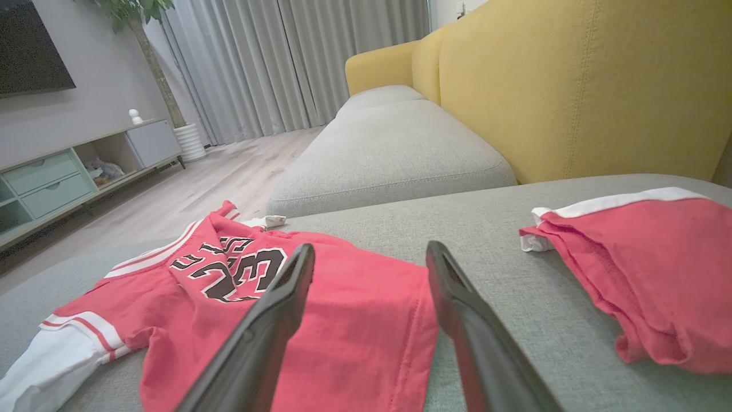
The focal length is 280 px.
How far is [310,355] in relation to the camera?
0.542 feet

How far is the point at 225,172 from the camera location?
2322 mm

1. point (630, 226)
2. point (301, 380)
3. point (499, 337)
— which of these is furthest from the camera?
point (630, 226)

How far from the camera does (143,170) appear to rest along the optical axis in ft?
7.404

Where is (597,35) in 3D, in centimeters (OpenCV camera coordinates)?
(33.6, -28.2, 39.1)

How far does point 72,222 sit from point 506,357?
283.7 centimetres

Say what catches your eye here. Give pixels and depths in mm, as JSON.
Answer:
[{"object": "red hem", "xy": [416, 336], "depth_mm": 164}, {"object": "yellow backrest", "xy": [572, 86], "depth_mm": 440}]

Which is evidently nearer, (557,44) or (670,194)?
(670,194)

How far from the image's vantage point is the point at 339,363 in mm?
162

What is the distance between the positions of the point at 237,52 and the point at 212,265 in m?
3.780

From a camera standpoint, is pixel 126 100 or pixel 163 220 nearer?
pixel 163 220

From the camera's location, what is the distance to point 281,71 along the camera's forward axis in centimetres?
323.1

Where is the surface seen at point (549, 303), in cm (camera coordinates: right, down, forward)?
(12.8, 5.2, 19.4)

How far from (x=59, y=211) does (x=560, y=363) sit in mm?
2486

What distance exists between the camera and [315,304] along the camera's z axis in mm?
180

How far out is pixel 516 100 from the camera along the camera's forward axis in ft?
1.969

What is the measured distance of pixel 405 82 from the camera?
2.472 m

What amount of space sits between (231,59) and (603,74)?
12.408ft
